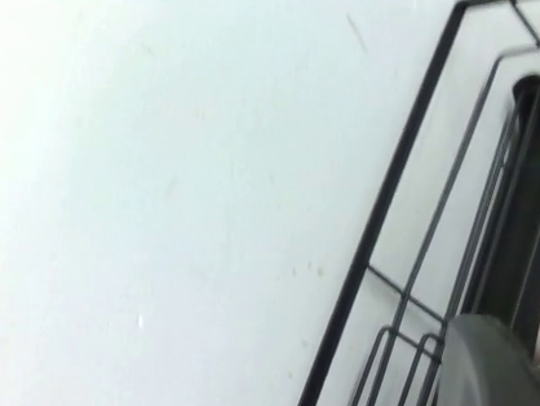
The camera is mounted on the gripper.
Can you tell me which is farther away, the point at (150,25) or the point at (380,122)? the point at (380,122)
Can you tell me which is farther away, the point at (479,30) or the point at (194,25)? the point at (479,30)
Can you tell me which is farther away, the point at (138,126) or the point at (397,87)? the point at (397,87)
